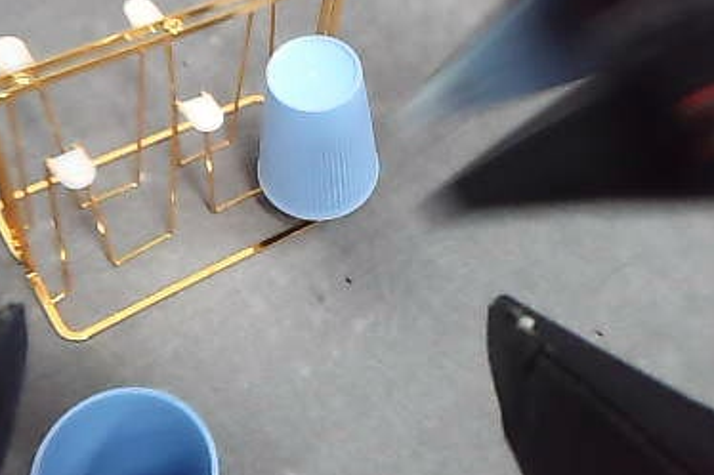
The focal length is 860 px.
After going 40 inches forward, am I still short of the ribbed light-blue plastic cup at (317,163)?
Nope.
Which side would I find the ribbed light-blue plastic cup at (317,163) on relative to my fingers, left or right?
Right.
